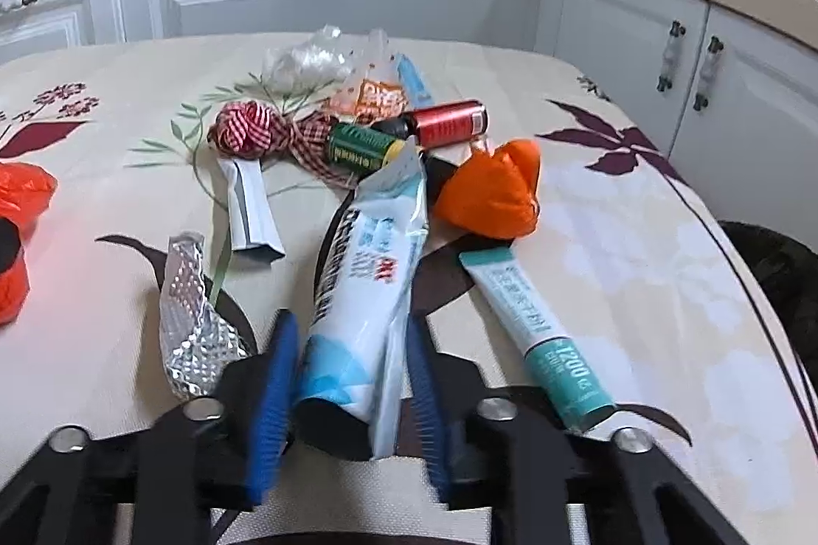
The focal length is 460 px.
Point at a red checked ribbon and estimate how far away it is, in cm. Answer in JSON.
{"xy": [252, 127], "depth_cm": 22.7}
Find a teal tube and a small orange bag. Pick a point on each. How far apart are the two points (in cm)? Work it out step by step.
Teal tube: pixel (543, 326), depth ≈ 14.0 cm
Small orange bag: pixel (492, 193), depth ≈ 17.2 cm
Difference across the image ≈ 4.6 cm
Depth difference = 17.2 - 14.0 = 3.2 cm
Total distance = sqrt(difference across the image^2 + depth difference^2) = sqrt(4.6^2 + 3.2^2) = 5.6 cm
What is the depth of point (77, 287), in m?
0.161
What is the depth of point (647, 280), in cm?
17.0
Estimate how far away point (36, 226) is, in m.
0.192
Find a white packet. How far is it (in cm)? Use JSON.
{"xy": [252, 208], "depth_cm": 18.6}
